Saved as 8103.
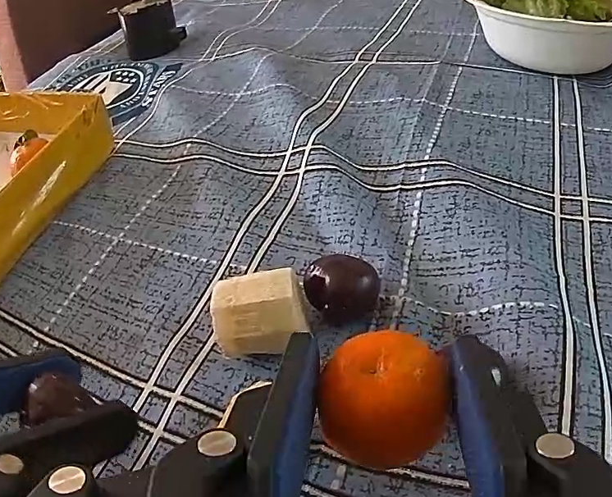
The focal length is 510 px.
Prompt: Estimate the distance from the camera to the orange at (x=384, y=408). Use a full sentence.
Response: The orange at (x=384, y=408) has a depth from the camera of 10.4 centimeters.

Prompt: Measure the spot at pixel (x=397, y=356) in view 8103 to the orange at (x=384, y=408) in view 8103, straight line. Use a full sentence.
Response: The orange at (x=384, y=408) in view 8103 lies at a distance from the spot at pixel (x=397, y=356) in view 8103 of about 1.3 centimeters.

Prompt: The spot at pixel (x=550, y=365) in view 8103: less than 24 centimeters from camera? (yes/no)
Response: yes

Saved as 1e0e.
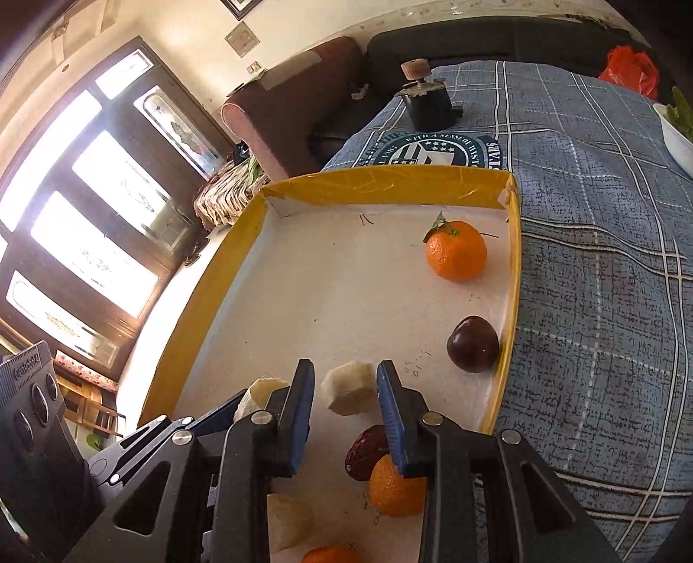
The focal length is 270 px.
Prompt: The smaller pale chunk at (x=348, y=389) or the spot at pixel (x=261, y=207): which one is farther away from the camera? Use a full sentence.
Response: Given the smaller pale chunk at (x=348, y=389) and the spot at pixel (x=261, y=207), the farther one from the lens is the spot at pixel (x=261, y=207).

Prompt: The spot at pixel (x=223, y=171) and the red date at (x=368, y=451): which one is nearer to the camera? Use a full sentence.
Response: Of the two, the spot at pixel (x=223, y=171) and the red date at (x=368, y=451), the one nearest the camera is the red date at (x=368, y=451).

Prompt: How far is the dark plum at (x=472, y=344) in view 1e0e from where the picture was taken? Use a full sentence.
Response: The camera sees the dark plum at (x=472, y=344) in view 1e0e at a depth of 11.3 centimeters.

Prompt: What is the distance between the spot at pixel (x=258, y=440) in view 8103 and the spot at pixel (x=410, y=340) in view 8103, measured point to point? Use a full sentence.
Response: The estimated distance from the spot at pixel (x=410, y=340) in view 8103 to the spot at pixel (x=258, y=440) in view 8103 is 4.8 centimeters.

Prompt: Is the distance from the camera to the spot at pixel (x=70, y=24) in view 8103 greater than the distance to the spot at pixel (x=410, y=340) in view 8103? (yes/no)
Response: yes

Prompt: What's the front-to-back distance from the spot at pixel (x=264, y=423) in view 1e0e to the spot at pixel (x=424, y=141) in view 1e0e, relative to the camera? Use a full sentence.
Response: Subtracting the depth of the spot at pixel (x=264, y=423) in view 1e0e from that of the spot at pixel (x=424, y=141) in view 1e0e gives 17.4 centimeters.

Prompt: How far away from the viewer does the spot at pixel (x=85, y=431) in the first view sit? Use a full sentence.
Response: The distance between the camera and the spot at pixel (x=85, y=431) in the first view comes out to 12.4 centimeters.

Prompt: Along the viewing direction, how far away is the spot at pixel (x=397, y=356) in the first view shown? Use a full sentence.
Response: The camera is separated from the spot at pixel (x=397, y=356) in the first view shown by 11.2 centimeters.

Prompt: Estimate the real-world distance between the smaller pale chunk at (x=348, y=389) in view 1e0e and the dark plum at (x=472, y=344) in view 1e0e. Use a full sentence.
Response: Going straight from the smaller pale chunk at (x=348, y=389) in view 1e0e to the dark plum at (x=472, y=344) in view 1e0e covers 6.1 centimeters.

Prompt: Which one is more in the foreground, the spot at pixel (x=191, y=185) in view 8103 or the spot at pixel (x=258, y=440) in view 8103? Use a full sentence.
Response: Weighing the spot at pixel (x=191, y=185) in view 8103 against the spot at pixel (x=258, y=440) in view 8103 for camera distance, the nearer is the spot at pixel (x=258, y=440) in view 8103.

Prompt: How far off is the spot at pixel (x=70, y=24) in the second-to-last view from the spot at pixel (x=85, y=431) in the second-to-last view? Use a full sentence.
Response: The spot at pixel (x=85, y=431) in the second-to-last view and the spot at pixel (x=70, y=24) in the second-to-last view are 149.4 centimeters apart.

